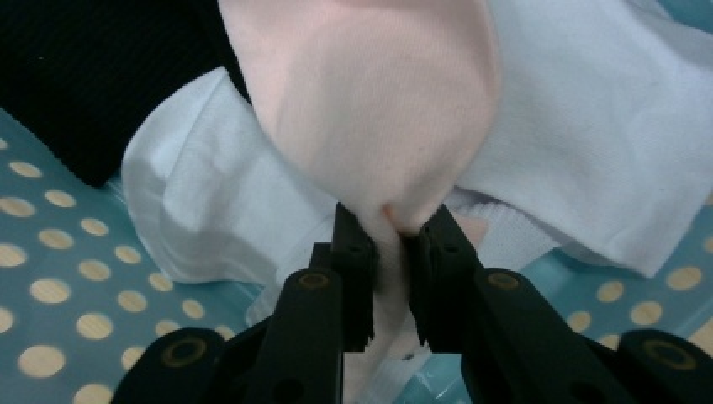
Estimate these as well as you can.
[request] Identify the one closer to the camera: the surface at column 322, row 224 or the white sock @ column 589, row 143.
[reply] the white sock @ column 589, row 143
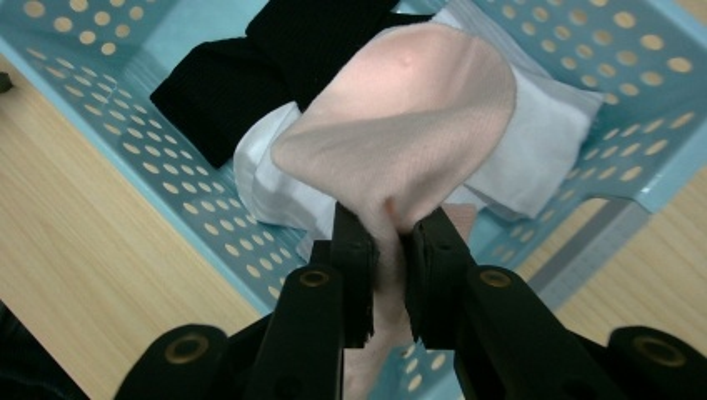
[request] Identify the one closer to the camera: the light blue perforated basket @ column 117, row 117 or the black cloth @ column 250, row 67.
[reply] the light blue perforated basket
